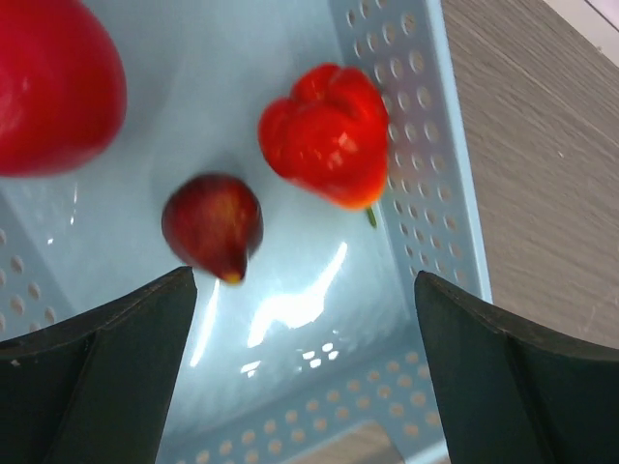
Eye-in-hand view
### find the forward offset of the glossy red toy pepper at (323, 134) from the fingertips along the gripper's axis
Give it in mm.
Approximately 61 millimeters.

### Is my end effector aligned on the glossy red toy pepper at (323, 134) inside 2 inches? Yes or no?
yes

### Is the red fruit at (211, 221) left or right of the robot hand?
Left.

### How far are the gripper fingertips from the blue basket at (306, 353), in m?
0.12 meters away.

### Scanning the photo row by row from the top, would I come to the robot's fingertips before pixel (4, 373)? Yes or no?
Yes.

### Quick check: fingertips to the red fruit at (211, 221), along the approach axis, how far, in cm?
3 centimeters more.

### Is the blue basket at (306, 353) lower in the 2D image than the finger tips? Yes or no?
Yes.

